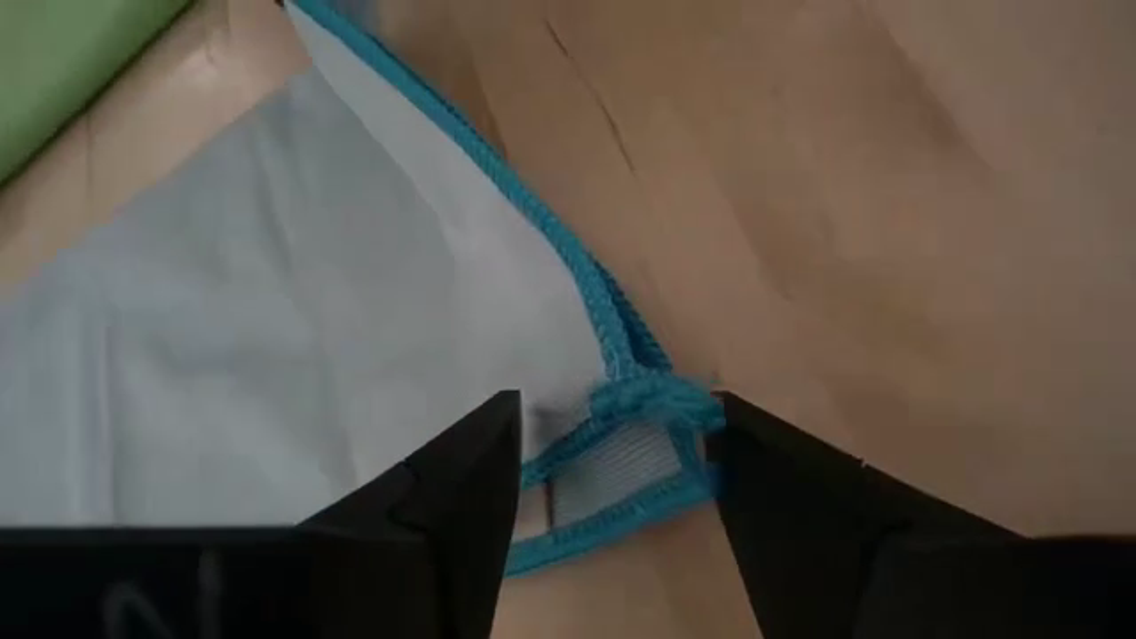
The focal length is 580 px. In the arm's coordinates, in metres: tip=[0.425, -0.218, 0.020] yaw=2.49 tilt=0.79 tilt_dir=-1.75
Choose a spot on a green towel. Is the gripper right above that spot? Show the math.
Green towel: at (68, 38)
Going straight down, the gripper lands at: (639, 432)
Offset right in the image ≈ -0.260 m
Offset up in the image ≈ 0.196 m
Image right, in the arm's axes = (cos(yaw), sin(yaw)) = (cos(2.49), sin(2.49)) = (-0.795, 0.606)
Image up, in the arm's axes = (-sin(yaw), cos(yaw)) = (-0.606, -0.795)
Move = offset right × image right + offset up × image up = -0.260 × (-0.795, 0.606) + 0.196 × (-0.606, -0.795) = (0.088, -0.313) m
New position = tip + move = (0.425, -0.218) + (0.088, -0.313) = (0.513, -0.531) m
Length of the move = √(0.088² + (-0.313)²) = 0.325 m
Lined up (within 0.02 m)? 0.325 ≥ 0.02, so no
